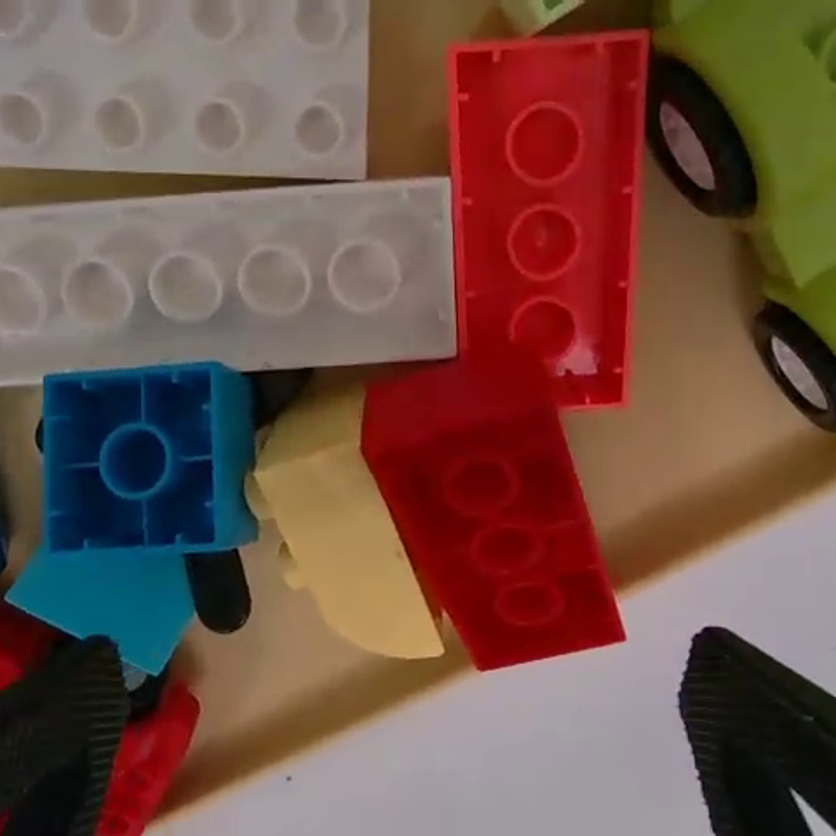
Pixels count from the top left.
The planar move that aligns the end effector with the red block near (546,108) is 0.023m to the right and 0.070m up.
To face the blue block near (150,453) head-on, the arm should shift in its camera frame up.
The distance from the fingertips to the white block near (107,86) is 0.106m.
